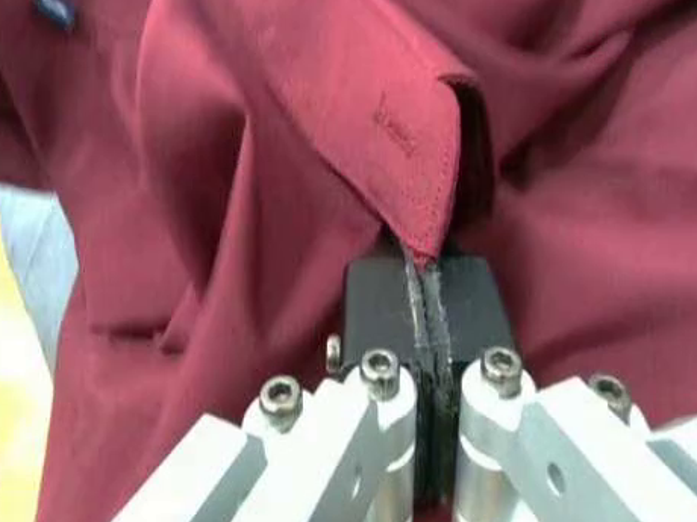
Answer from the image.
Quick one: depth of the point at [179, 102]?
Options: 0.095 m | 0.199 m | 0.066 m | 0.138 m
0.138 m
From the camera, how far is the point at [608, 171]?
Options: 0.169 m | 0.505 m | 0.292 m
0.169 m
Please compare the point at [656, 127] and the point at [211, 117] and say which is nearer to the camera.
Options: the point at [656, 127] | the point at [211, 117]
the point at [211, 117]
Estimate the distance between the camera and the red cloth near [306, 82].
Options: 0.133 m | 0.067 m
0.133 m
